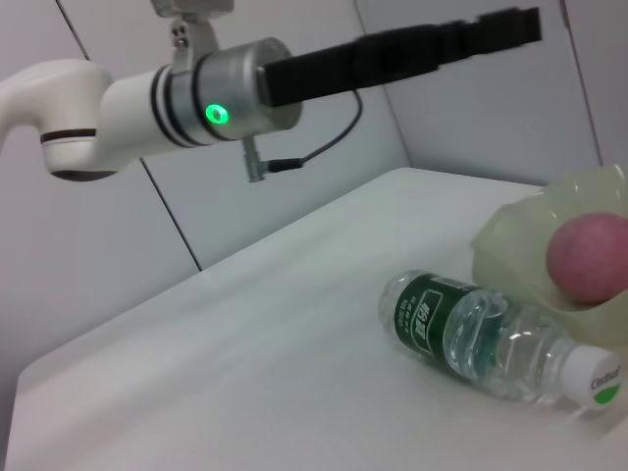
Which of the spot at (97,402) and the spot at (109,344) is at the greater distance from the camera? spot at (109,344)
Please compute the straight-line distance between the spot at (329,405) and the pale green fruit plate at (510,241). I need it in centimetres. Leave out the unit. 19.1
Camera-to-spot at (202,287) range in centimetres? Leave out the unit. 77.3
